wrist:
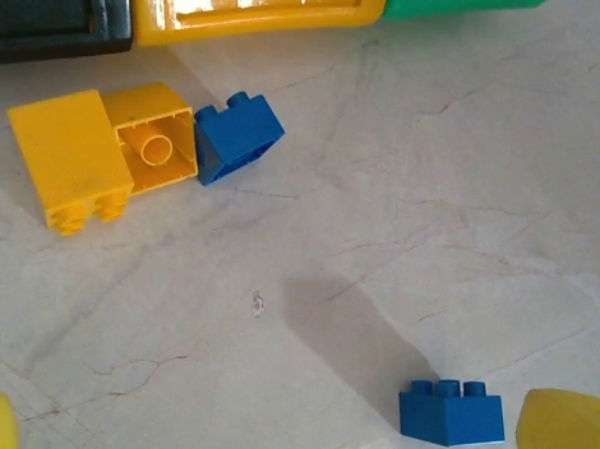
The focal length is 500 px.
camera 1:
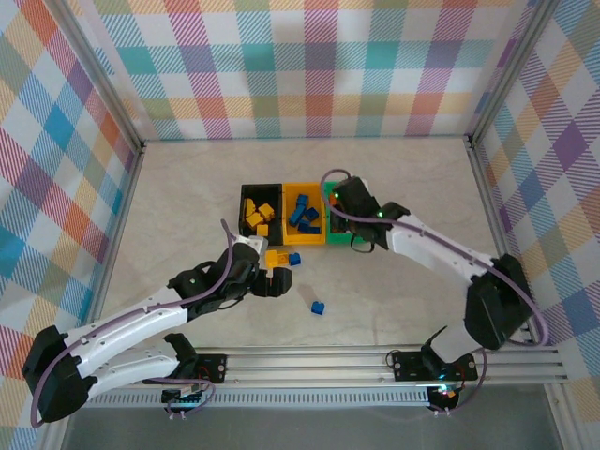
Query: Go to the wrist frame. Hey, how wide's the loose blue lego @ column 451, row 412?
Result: 1.1 inches.
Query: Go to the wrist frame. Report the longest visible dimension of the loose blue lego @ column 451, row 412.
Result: 1.7 inches.
